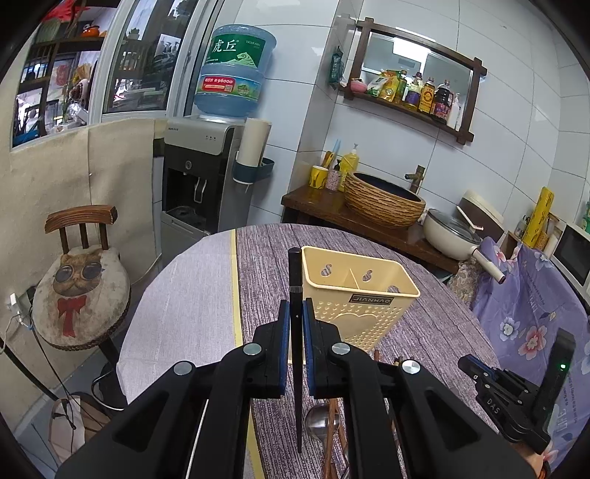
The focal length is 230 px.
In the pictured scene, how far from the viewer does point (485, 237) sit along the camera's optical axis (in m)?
0.746

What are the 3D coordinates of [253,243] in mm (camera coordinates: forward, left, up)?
(528, 101, 10)

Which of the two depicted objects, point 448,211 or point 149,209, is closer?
point 149,209

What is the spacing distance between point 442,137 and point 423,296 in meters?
0.943

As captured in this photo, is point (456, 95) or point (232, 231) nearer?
point (232, 231)

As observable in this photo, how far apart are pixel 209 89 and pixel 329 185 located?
0.741 metres

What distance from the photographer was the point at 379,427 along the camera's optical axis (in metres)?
0.041

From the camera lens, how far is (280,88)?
2.489ft

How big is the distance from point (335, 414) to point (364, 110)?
1278mm

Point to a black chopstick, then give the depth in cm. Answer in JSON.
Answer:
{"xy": [295, 273], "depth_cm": 11.0}

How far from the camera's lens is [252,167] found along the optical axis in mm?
738

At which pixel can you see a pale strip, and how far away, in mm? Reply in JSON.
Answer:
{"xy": [192, 295], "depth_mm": 344}

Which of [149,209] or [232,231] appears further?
[149,209]

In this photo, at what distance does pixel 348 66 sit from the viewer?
0.914 m

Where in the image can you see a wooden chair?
(81, 273)

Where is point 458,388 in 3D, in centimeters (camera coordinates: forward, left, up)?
(27.2, -29.9, -25.8)

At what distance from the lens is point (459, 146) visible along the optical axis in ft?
2.945

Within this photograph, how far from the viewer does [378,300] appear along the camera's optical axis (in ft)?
0.744

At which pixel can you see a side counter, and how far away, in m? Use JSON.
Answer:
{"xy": [332, 210], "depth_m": 0.880}

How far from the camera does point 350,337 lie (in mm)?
264

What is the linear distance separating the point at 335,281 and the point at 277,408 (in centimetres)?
18.2

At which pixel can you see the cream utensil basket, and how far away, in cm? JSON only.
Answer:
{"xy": [358, 295], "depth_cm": 21.8}
